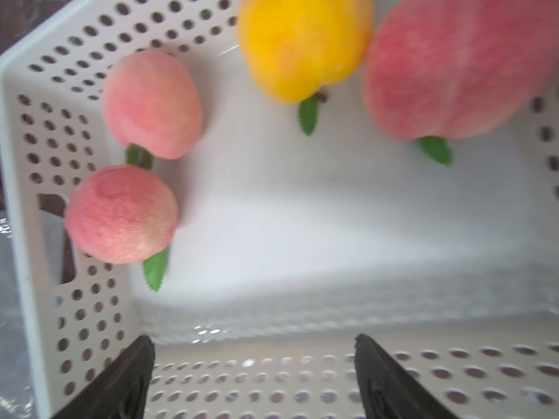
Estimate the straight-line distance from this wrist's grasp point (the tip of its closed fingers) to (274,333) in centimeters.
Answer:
10.7

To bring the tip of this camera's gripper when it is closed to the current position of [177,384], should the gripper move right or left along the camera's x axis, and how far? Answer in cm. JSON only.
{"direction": "left", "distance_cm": 6.6}

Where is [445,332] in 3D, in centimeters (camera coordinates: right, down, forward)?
(10.7, 7.5, 16.7)

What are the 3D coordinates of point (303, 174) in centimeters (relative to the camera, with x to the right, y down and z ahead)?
(1.7, -2.5, 18.4)

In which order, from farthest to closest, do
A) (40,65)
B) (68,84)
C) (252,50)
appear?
(68,84), (40,65), (252,50)

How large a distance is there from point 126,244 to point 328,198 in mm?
147

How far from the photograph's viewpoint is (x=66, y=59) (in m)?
0.160

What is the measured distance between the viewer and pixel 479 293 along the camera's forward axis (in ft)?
0.535

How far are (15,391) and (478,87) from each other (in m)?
0.523

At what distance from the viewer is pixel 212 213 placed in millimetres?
201

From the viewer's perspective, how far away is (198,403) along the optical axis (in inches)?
5.76

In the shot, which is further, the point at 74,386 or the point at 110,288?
the point at 110,288

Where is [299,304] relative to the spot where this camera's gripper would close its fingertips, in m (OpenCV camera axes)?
(0.025, 0.018, 0.093)

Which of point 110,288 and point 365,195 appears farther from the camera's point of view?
point 110,288

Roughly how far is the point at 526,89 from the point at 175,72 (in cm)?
19.3

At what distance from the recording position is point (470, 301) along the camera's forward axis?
16.4 centimetres

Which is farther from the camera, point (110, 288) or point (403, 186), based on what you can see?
point (110, 288)

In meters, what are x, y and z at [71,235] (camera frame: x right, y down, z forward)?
(-0.147, 0.017, 0.149)

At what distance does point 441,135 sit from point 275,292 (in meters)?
0.145

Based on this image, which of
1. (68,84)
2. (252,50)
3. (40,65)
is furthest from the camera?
(68,84)

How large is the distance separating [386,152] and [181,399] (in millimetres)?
210

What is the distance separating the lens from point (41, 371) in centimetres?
14.2

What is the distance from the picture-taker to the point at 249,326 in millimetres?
196

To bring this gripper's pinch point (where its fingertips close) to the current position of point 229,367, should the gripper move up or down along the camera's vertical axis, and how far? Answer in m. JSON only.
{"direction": "down", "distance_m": 0.062}

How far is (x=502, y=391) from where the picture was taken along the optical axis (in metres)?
0.123

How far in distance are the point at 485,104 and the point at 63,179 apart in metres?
0.285

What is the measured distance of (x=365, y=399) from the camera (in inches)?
3.53
